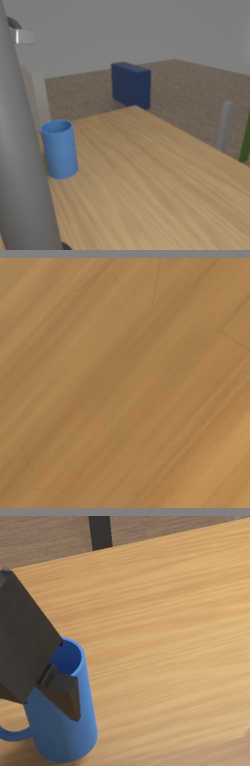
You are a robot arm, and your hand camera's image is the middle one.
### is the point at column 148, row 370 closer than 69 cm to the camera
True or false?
true

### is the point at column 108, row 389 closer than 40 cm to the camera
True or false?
true

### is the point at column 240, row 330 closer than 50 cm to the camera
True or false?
true

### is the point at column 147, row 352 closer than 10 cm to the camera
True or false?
false

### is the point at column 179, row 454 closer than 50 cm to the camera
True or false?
true

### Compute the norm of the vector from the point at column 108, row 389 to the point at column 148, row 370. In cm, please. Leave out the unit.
1.4

